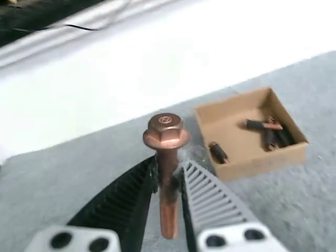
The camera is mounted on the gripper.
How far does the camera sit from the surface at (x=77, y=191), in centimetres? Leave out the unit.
49.5

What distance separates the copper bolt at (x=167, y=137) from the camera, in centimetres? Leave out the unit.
10.5

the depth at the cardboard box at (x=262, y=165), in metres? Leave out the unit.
0.398

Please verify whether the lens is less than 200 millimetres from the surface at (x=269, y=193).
No.

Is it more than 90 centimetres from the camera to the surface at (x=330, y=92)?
No.

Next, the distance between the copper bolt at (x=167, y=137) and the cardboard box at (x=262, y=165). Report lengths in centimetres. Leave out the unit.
33.8

